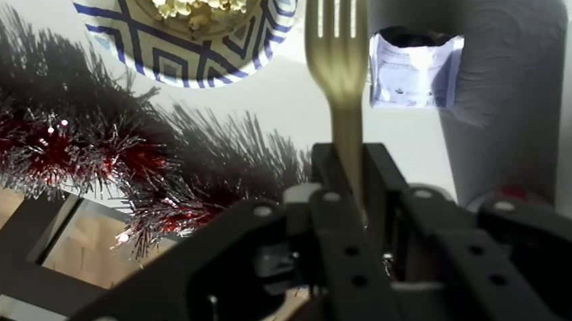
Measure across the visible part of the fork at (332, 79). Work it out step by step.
Actual size: about 2.1 cm
Edge pixels: (313, 79), (365, 79)
Size in the image = 365 - 313 = 52 px
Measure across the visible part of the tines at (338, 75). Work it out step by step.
Actual size: about 2.1 cm
Edge pixels: (311, 75), (365, 75)
Size in the image = 365 - 311 = 54 px
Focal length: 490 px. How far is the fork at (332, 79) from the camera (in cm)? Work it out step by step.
Depth = focal length * actual size / size in the image = 490 * 2.1 / 52 = 19.8 cm
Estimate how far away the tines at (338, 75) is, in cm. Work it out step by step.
Depth = focal length * actual size / size in the image = 490 * 2.1 / 54 = 19.1 cm
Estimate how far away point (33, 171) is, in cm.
41.7
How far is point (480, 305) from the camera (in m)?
0.08
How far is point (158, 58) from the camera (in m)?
0.36
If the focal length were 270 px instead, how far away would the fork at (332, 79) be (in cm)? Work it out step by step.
Depth = focal length * actual size / size in the image = 270 * 2.1 / 52 = 10.9 cm
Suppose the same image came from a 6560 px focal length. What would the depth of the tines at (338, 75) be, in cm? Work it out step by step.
Depth = focal length * actual size / size in the image = 6560 * 2.1 / 54 = 255.1 cm
